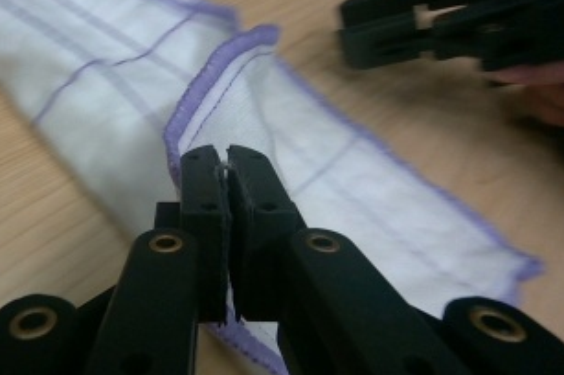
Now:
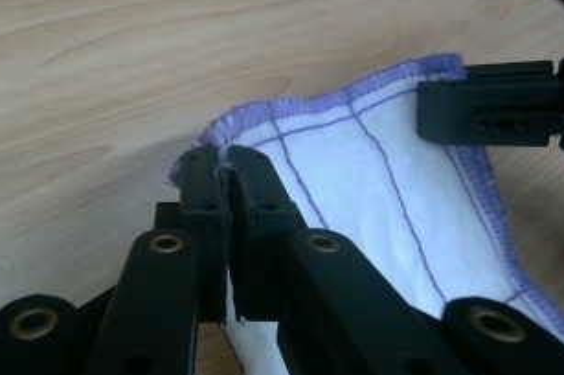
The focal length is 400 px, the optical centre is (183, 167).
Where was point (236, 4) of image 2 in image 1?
out of view
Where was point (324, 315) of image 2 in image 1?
on the gripper
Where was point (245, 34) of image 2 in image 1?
out of view
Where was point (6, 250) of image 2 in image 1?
out of view
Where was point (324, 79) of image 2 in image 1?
out of view
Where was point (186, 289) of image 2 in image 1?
on the gripper
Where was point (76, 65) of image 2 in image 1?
out of view
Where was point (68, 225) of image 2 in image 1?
out of view
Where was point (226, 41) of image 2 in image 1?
out of view
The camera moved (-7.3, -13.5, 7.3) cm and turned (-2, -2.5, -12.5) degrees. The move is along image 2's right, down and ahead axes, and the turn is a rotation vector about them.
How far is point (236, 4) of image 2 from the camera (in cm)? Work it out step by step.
In image 1: out of view, so can't triangulate
Depth by eye ~ 21.6 cm
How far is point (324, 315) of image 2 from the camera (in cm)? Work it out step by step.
In image 1: it moves with the camera, so can't triangulate
Depth by eye ~ 5.8 cm
